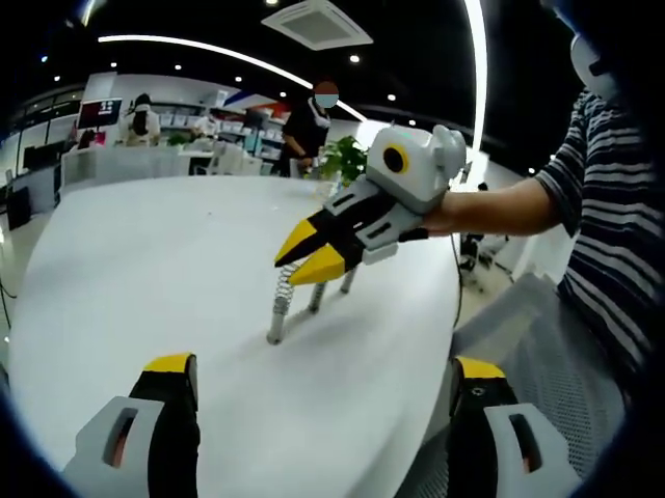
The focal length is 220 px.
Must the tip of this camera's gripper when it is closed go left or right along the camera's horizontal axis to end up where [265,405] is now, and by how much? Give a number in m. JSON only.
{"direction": "left", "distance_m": 0.058}

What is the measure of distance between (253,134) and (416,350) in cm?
417.2

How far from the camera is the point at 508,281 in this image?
3401mm

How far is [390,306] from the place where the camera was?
13.57 inches

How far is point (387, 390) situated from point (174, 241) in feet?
1.37

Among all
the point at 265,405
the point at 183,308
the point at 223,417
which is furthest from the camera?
the point at 183,308

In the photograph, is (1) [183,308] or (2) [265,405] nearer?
(2) [265,405]

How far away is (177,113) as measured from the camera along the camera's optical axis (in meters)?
2.74

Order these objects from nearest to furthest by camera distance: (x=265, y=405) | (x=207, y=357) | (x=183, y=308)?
(x=265, y=405) → (x=207, y=357) → (x=183, y=308)

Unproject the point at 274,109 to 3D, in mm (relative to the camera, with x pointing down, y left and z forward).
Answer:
(-3457, 1266, 4212)

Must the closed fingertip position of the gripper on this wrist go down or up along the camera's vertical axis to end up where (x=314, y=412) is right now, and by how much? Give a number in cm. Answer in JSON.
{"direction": "down", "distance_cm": 7.7}

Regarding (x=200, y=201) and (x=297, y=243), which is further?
(x=200, y=201)

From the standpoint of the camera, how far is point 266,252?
0.40m

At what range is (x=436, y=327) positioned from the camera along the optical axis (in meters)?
0.32

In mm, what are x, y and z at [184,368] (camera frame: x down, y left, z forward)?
(50, 65, 73)

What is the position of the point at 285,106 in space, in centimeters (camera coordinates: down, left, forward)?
(-361.3, 104.7, 431.4)

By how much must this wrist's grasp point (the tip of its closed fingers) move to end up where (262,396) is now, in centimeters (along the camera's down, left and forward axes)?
(6.4, 6.1, 4.2)

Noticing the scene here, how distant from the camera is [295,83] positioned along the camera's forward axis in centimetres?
389.1

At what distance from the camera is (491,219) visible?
8.66 inches

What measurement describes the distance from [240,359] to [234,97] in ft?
17.17

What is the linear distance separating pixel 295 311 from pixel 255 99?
533.3cm

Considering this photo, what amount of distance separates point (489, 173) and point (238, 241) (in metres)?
5.01

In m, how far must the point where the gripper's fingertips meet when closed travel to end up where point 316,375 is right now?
0.10

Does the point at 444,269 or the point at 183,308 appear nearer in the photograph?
the point at 183,308

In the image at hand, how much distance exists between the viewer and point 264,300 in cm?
28.0

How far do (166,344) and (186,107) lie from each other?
474.4 cm

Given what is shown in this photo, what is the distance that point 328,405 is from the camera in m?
0.17
